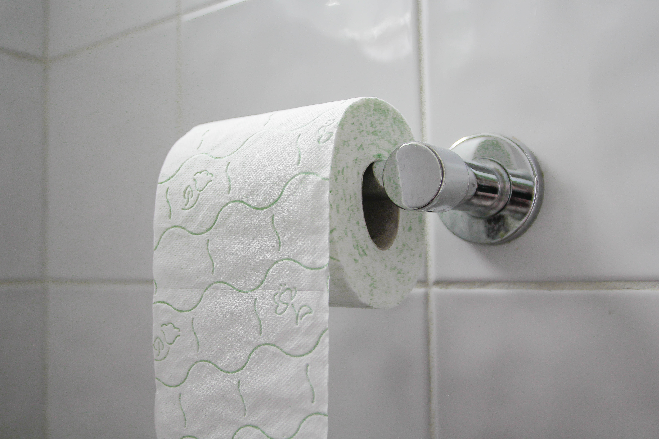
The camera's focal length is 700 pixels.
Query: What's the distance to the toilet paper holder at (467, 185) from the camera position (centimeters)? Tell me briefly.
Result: The distance between the lens and the toilet paper holder at (467, 185) is 32.1 cm.
